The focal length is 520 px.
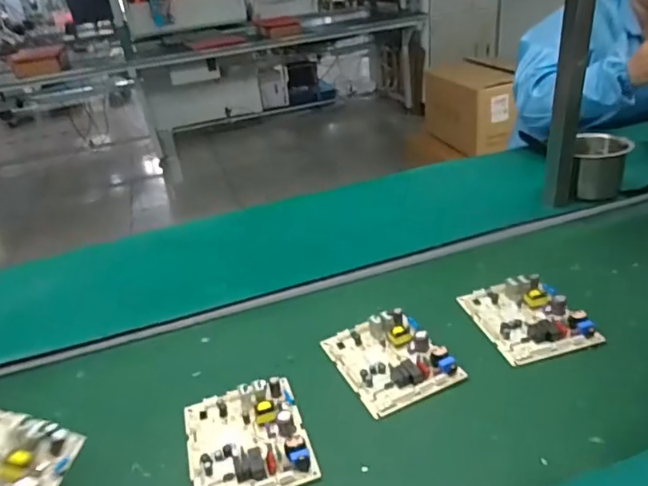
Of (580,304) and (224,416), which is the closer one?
(224,416)

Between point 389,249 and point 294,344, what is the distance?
417 mm

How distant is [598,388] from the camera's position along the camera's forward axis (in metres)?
0.555

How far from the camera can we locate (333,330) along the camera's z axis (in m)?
0.687

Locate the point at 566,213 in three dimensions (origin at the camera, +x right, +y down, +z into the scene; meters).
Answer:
(0.421, -0.052, 0.899)

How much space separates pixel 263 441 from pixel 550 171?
668 millimetres

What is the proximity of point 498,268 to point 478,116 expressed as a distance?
163.3 centimetres

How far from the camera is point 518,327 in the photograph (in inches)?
25.10

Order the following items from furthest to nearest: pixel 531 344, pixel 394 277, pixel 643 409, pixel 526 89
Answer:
pixel 526 89 > pixel 394 277 > pixel 531 344 > pixel 643 409

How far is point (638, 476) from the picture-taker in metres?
0.416

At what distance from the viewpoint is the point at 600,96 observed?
1.067 metres

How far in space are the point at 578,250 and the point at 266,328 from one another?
494 millimetres

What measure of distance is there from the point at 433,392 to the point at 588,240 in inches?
16.95

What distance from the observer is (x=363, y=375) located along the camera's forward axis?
23.31 inches

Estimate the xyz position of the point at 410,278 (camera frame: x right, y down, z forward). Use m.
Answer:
(0.128, 0.053, 0.771)

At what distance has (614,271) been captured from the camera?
74.6 centimetres

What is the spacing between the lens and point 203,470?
1.658 ft

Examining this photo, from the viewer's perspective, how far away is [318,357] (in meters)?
0.643

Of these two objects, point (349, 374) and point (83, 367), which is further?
point (83, 367)

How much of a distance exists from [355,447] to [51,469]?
274 millimetres

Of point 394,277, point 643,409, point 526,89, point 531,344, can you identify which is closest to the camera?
point 643,409

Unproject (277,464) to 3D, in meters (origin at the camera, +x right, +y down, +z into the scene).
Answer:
(-0.046, 0.215, 0.504)

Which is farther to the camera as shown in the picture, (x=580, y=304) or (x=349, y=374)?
(x=580, y=304)
